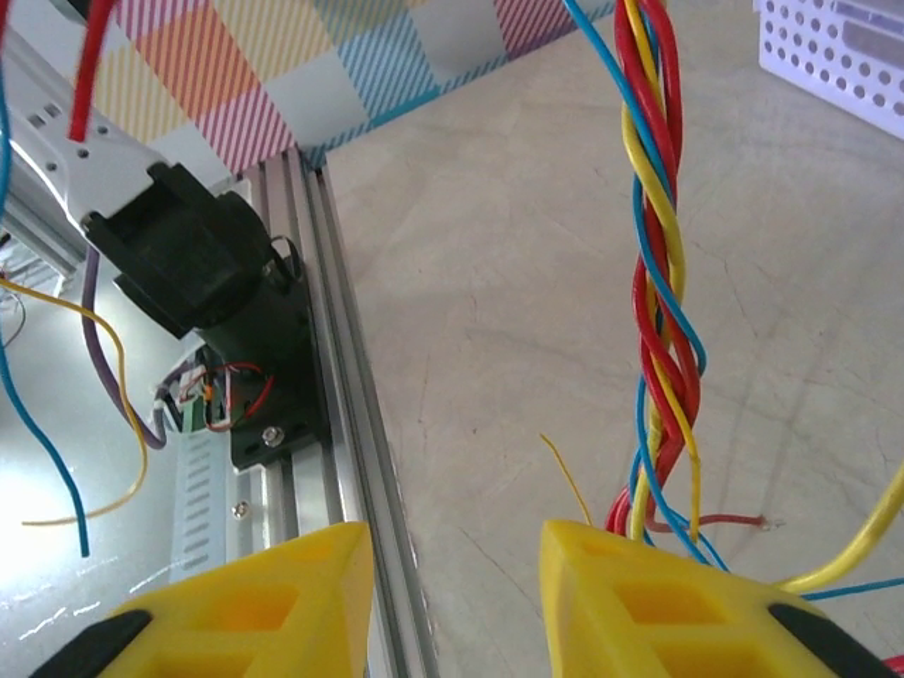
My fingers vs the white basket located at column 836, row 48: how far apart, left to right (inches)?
9.7 inches to the right

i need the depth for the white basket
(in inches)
approximately 13.8 inches

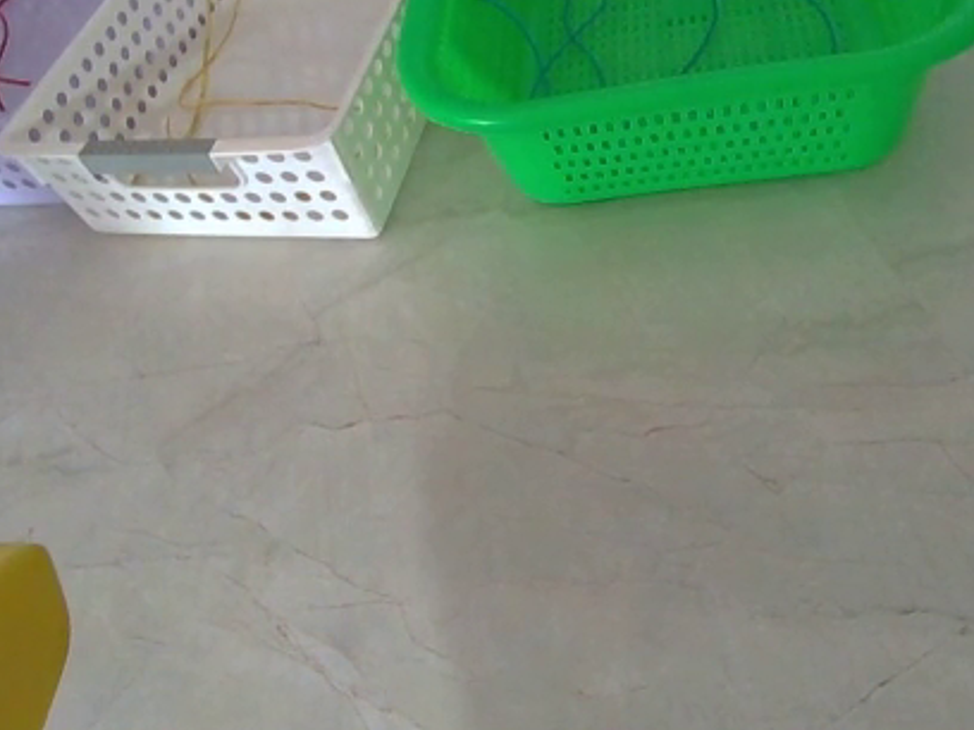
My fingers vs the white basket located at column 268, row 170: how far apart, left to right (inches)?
4.9 inches to the left

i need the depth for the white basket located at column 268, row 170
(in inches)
approximately 18.4 inches

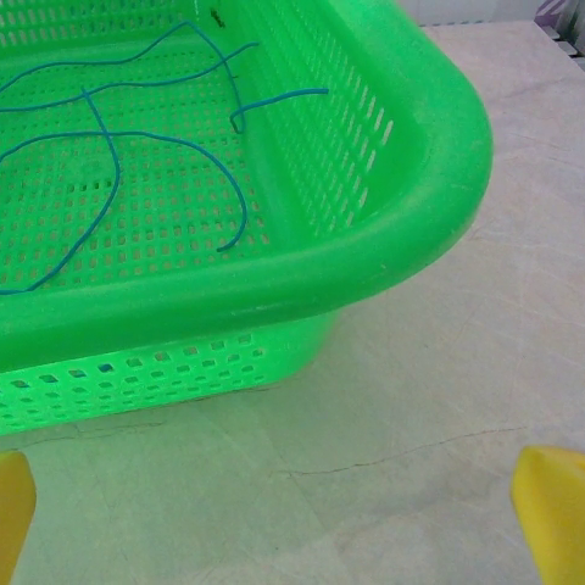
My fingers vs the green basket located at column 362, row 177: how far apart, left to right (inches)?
1.2 inches to the right

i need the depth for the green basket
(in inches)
approximately 6.3 inches

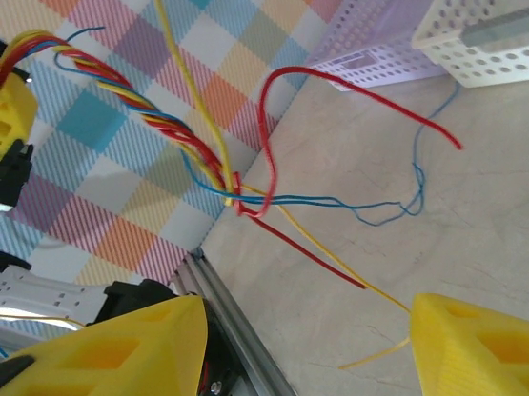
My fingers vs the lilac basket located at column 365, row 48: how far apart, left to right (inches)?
3.0 inches to the right

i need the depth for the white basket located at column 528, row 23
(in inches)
approximately 10.3 inches

